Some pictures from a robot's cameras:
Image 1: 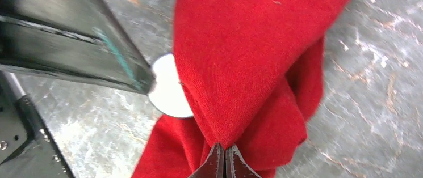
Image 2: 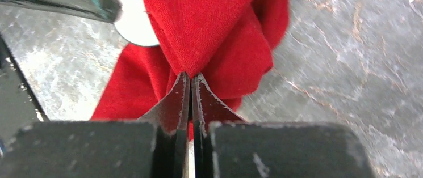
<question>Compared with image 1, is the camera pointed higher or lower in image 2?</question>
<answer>Lower</answer>
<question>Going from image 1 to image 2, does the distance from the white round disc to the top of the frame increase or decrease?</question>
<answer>Decrease</answer>
